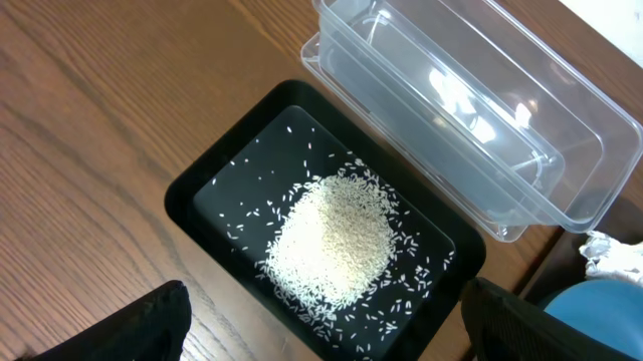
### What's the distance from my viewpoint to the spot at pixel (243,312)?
12.4 in.

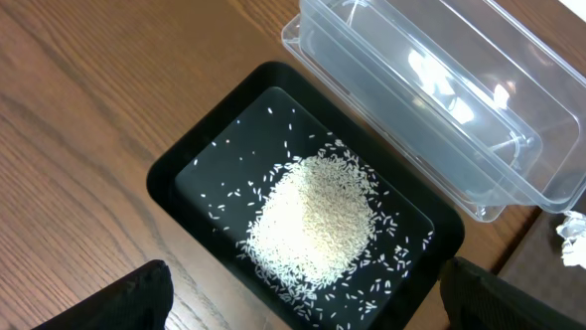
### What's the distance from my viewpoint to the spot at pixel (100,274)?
12.4 in.

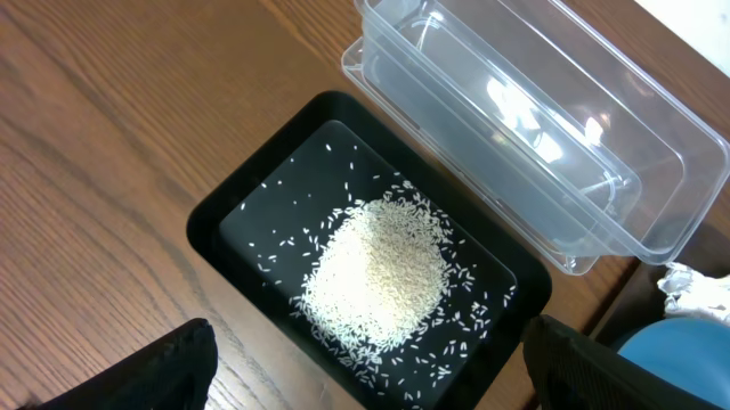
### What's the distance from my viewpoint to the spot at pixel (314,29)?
15.6 in.

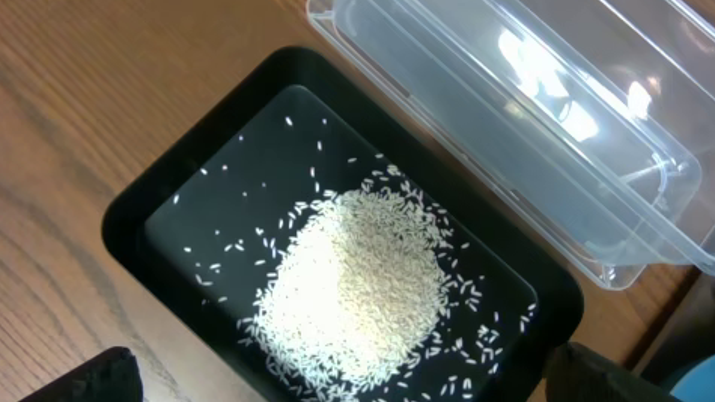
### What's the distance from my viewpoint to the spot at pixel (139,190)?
12.2 in.

